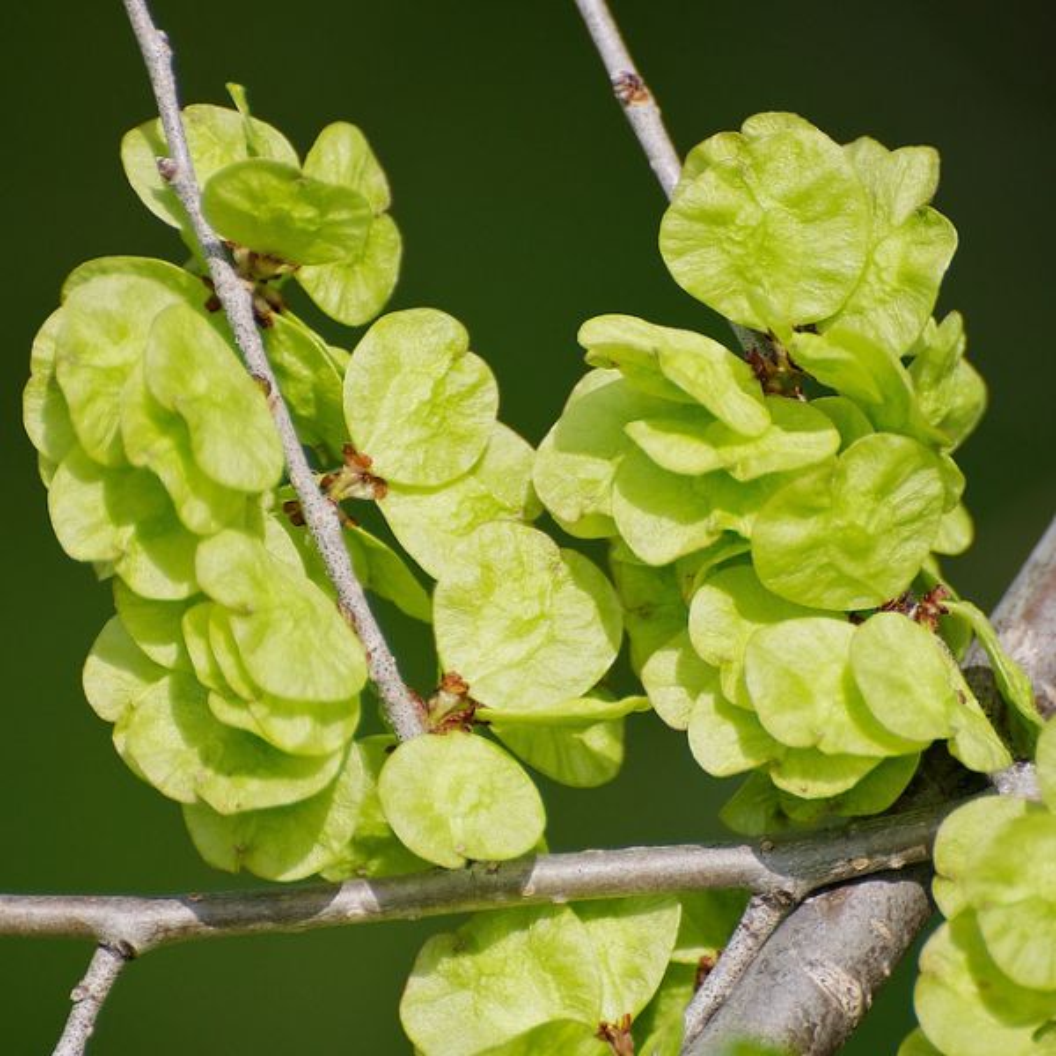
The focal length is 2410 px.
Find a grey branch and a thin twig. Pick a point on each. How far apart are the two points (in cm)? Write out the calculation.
Grey branch: pixel (822, 967), depth ≈ 16.5 cm
Thin twig: pixel (734, 960), depth ≈ 16.7 cm
Difference across the image ≈ 0.6 cm
Depth difference = 16.7 − 16.5 = 0.2 cm
Distance = √(difference across the image² + depth difference²) = √(0.6² + 0.2²) = 0.6 cm
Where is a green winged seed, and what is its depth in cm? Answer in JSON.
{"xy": [212, 754], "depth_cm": 15.6}
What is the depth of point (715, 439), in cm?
15.8
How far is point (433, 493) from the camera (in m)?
0.168
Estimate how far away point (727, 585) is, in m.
0.161
